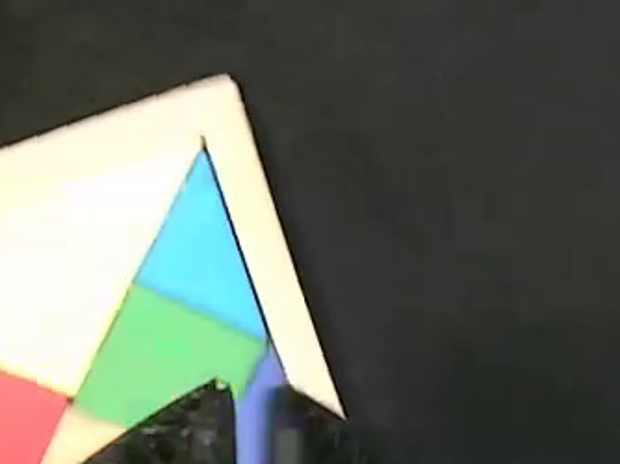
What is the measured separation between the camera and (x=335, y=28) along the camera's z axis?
0.698 feet

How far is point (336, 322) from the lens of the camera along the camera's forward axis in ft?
0.739

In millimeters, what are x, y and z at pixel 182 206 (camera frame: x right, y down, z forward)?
(-32, -6, 211)

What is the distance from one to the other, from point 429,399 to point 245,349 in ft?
0.180

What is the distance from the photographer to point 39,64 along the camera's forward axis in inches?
8.05

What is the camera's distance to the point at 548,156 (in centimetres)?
22.5

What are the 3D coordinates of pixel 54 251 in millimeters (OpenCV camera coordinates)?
(-64, 5, 212)

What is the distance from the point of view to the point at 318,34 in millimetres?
213

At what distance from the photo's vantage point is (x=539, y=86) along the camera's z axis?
22.2 cm

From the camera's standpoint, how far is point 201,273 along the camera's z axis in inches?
8.46

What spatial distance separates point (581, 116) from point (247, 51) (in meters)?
0.089

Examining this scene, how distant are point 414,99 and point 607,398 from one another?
0.340ft

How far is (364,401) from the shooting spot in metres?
0.231

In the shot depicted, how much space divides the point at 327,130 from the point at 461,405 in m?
0.086

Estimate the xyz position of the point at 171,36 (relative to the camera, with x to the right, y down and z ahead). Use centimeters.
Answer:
(-3.3, -4.7, 20.8)

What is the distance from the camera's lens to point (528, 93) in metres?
0.222

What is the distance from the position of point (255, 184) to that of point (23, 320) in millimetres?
69

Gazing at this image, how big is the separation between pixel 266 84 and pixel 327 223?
3.8 cm
